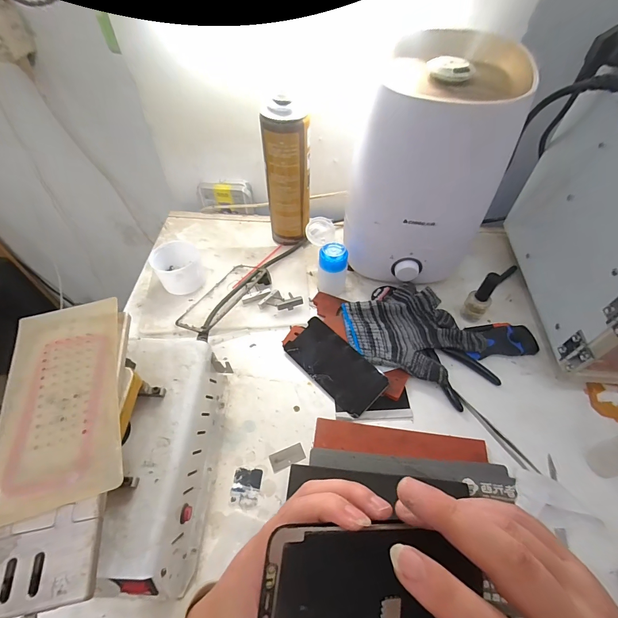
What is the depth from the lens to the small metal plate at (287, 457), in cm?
37.5
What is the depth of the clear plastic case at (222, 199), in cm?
60.1
